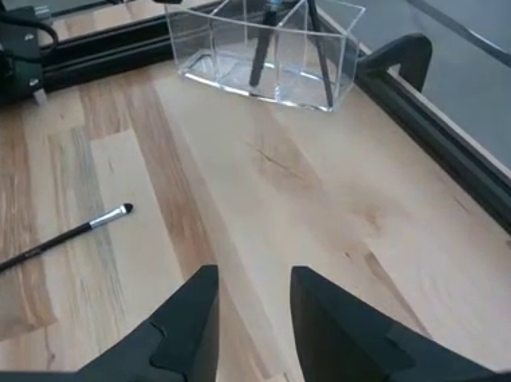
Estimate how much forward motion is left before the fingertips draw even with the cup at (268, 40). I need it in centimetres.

About 32.3 cm

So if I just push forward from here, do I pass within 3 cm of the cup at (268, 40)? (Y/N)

N

